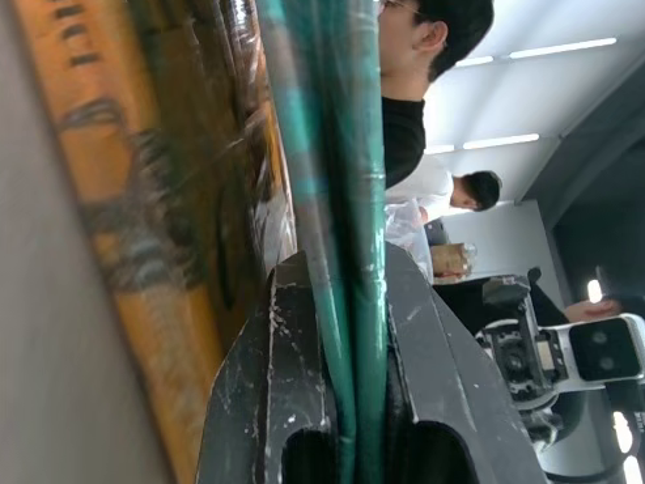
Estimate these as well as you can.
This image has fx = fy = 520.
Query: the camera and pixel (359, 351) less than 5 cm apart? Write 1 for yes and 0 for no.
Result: 0
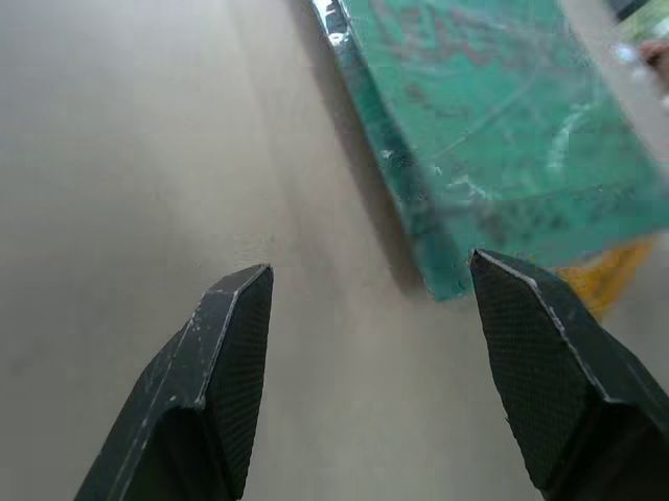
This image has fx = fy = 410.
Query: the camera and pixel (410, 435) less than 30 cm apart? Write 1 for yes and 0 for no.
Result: 1
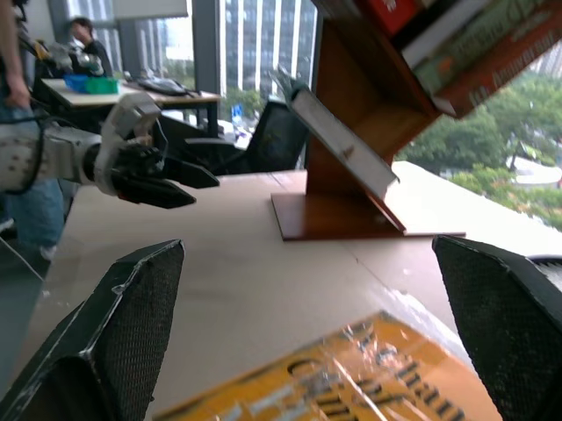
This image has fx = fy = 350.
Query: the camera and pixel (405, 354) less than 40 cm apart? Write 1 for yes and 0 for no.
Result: 1
